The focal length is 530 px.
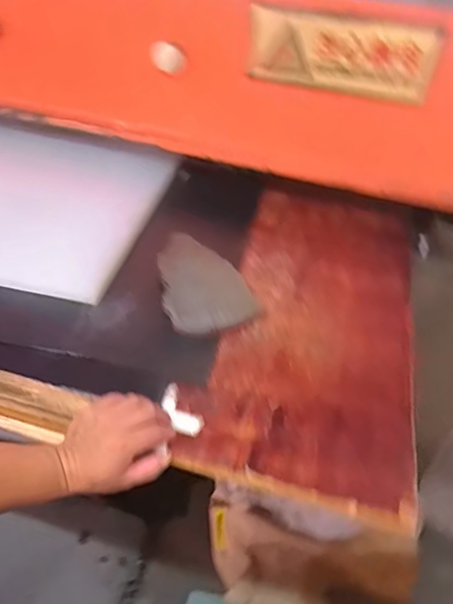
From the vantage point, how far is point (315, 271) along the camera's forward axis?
836 mm

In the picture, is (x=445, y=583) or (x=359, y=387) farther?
(x=445, y=583)

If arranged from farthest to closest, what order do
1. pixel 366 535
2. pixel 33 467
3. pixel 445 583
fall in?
pixel 445 583
pixel 366 535
pixel 33 467

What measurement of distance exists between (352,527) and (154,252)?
0.746 meters

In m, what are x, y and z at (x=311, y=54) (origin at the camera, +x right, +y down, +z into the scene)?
(0.124, -0.359, 0.784)

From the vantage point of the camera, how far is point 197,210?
109.9 centimetres

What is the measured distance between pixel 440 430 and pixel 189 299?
27.88 inches

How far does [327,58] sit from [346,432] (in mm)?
533

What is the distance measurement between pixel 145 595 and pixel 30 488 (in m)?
0.969

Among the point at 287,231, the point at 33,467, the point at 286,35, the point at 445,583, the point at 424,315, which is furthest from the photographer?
the point at 445,583

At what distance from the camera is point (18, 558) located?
3.976 ft

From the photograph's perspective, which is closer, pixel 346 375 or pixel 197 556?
pixel 346 375

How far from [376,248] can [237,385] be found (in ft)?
1.314

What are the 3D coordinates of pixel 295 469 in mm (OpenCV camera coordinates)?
(70, 172, 549)

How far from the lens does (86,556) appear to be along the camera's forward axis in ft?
4.242

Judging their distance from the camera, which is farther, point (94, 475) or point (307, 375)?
point (307, 375)

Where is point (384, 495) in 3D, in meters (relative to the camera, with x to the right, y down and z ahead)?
(0.155, 0.190, 0.530)

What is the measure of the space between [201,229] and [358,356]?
1.731 feet

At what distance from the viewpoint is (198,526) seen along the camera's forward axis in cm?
157.2

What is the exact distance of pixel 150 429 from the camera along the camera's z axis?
53.5cm

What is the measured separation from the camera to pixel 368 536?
1281 mm

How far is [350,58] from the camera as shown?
2.575 ft

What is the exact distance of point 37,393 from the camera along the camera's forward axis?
56.6 cm
